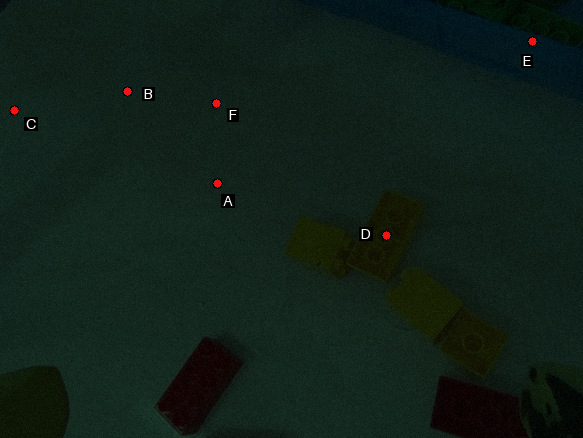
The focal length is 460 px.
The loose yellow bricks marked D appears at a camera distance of 33.3cm.
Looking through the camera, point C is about 53.2cm away.
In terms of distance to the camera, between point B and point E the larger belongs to point B.
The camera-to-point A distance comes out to 41.3cm.
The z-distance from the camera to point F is 44.6cm.
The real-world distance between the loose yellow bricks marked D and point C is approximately 46.2cm.
